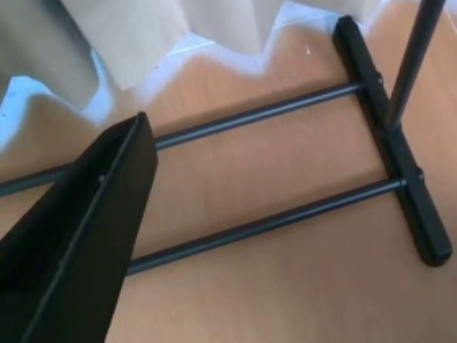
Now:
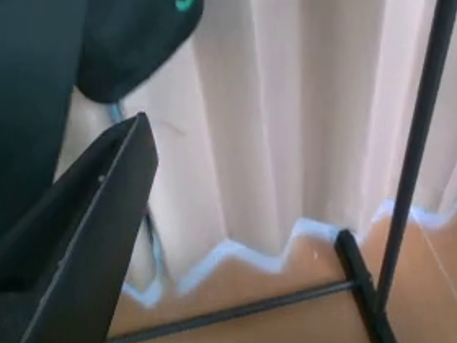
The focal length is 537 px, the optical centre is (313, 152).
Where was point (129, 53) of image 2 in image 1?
out of view
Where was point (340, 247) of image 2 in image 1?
[339, 39]
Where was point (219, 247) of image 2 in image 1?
[180, 45]
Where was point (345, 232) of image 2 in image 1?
[346, 20]
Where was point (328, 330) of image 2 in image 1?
[328, 146]
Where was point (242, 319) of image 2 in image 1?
[218, 136]
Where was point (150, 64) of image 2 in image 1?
out of view
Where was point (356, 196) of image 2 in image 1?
out of view
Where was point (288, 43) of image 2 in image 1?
out of view
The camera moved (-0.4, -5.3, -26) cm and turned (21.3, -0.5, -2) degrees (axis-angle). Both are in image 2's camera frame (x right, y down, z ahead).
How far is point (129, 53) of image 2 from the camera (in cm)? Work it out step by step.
Same point in image 1: out of view, so can't triangulate
Estimated depth ≈ 54.9 cm
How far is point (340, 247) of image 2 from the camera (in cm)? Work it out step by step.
Same point in image 1: (339, 39)
Lens distortion: small
Without the rotation = (339, 39) rotated by (-21.3, 0.5, 2) degrees = (344, 242)
Shift in y = 242 - 247 = -5 px, too small to triangulate
Estimated depth ≈ 112.1 cm
